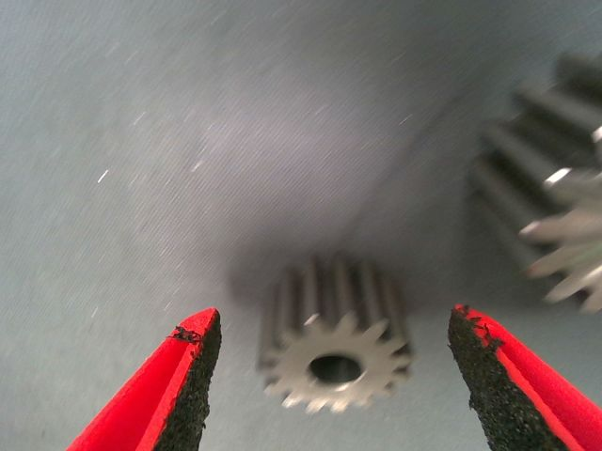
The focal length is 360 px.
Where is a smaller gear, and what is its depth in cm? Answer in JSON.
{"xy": [337, 351], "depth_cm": 8.9}
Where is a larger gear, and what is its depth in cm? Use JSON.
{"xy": [555, 202], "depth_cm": 6.6}
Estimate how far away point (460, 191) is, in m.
0.09
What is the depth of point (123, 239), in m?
0.10
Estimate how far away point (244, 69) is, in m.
0.08
